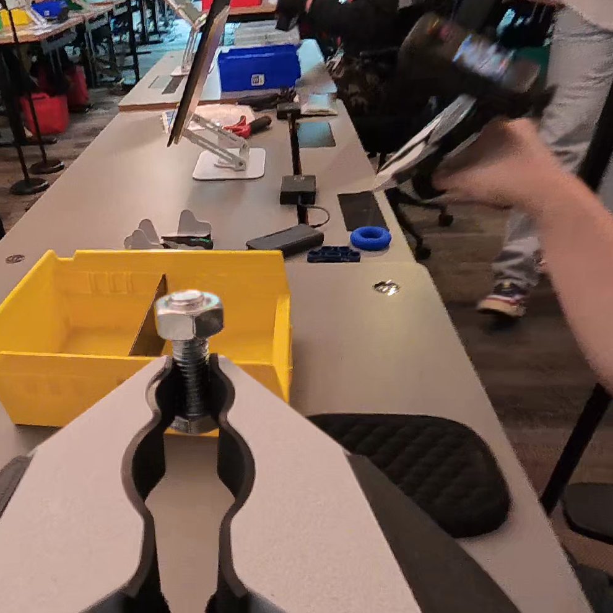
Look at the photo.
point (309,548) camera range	72 millimetres
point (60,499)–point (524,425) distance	1664 millimetres
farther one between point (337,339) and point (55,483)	point (337,339)
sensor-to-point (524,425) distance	1568 millimetres
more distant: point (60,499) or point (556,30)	point (556,30)
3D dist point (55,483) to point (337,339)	560 millimetres
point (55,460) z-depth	82 millimetres
